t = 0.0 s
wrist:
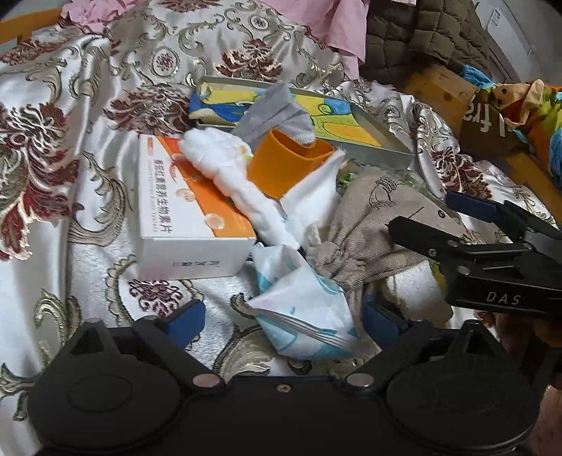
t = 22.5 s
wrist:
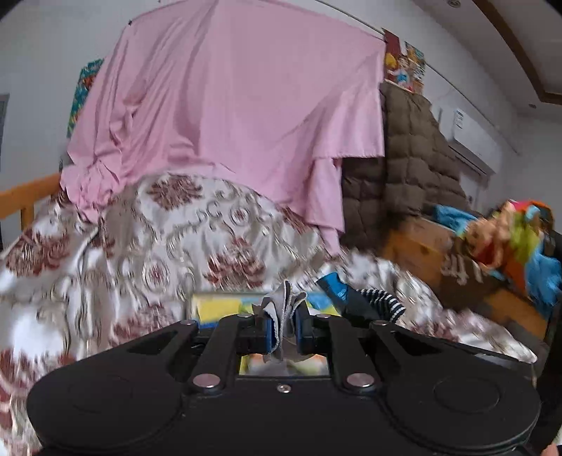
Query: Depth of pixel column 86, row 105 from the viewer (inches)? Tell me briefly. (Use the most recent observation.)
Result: 28.5 inches from the camera.
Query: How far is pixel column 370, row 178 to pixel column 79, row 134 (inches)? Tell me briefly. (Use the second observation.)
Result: That's roughly 45.1 inches.
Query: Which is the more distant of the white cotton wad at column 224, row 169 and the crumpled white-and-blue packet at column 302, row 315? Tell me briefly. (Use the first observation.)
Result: The more distant is the white cotton wad.
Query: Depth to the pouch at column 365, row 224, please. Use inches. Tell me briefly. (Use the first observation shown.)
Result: Depth: 7.0 inches.
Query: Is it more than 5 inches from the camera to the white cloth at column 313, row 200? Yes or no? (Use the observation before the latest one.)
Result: Yes
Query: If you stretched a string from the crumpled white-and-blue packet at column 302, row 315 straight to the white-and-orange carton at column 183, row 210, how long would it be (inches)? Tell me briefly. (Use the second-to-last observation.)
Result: About 3.8 inches.
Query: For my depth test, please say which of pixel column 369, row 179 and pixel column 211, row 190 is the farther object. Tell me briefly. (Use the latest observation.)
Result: Pixel column 369, row 179, it's more distant.
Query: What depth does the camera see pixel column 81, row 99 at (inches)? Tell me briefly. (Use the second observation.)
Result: 29.4 inches from the camera.
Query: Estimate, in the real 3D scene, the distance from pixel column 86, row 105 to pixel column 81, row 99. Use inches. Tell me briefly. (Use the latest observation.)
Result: Around 4.0 inches, point to point.
